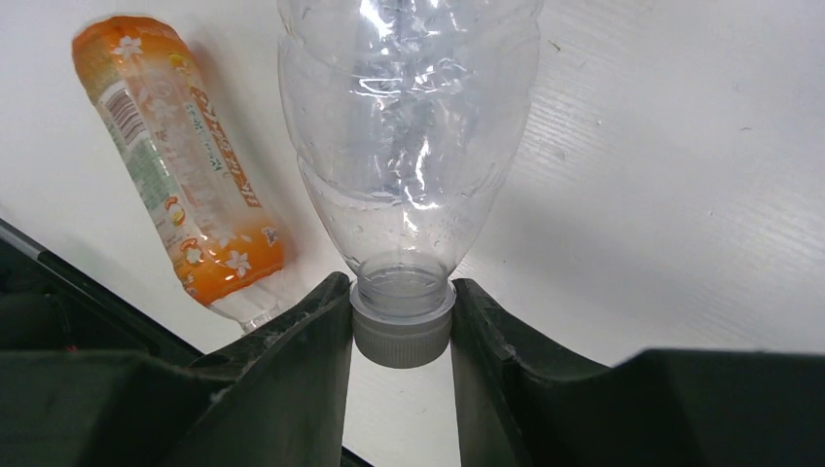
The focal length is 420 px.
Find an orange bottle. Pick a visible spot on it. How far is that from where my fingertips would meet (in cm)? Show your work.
Where the fingertips would meet: pixel (402, 283), depth ≈ 14.9 cm
Orange bottle: pixel (138, 73), depth ≈ 23.9 cm
Forward = object depth - fingertip depth = 23.9 - 14.9 = 9.0 cm
Right of the fingertips ≈ -15.3 cm
Down from the fingertips ≈ -10.9 cm
Distance = √(forward² + right² + down²) = √(9.0² + (-15.3)² + (-10.9)²) = 20.8 cm
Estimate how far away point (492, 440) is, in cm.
7.2
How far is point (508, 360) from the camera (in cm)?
7.2
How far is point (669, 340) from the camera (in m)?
0.242
